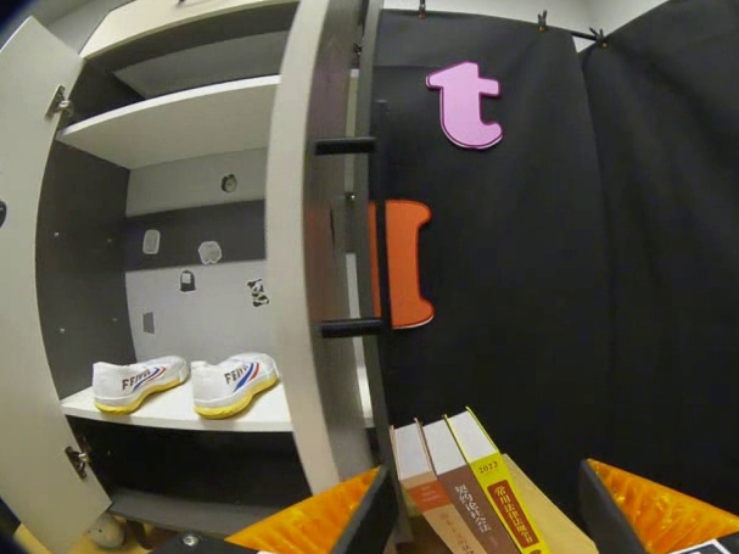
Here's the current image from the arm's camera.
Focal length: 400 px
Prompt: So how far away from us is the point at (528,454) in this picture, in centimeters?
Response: 88.6 centimeters

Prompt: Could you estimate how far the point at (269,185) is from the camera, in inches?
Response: 5.8 inches

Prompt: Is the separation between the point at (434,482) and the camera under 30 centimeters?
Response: No

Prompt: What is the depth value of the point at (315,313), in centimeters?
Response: 17.0 centimeters

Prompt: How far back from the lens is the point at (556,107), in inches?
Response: 36.7 inches

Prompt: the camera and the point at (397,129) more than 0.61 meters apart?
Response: Yes

